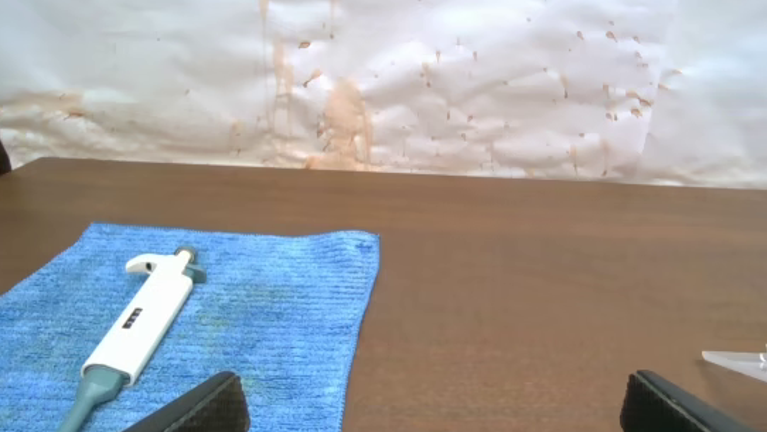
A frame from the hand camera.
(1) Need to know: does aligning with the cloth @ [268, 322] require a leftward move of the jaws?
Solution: yep
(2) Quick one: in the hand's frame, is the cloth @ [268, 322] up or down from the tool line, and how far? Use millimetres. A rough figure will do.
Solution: down 145 millimetres
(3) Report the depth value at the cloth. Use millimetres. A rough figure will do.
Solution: 351 millimetres
